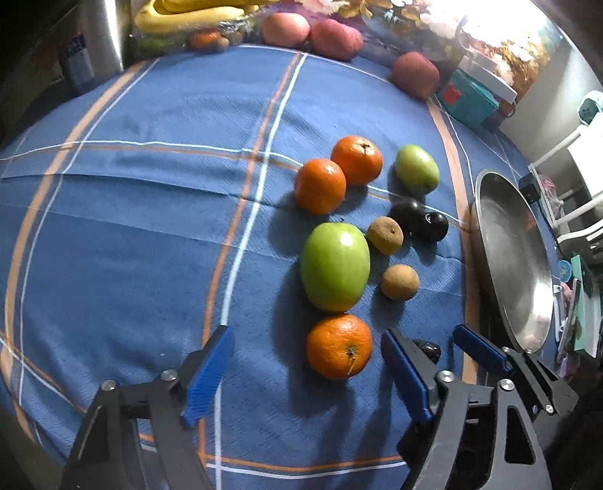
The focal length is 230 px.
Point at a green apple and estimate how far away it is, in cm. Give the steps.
Position in the image: (335, 257)
Edge pixels: (335, 222), (335, 311)
Size in the image = 311 - 222 = 89 px
True size ≈ 4.7 cm
Distance = focal length · true size / size in the image = 230 · 4.7 / 89 = 12.1 cm
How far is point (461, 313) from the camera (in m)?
0.165
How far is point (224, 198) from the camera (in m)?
0.142
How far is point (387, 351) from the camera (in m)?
0.108
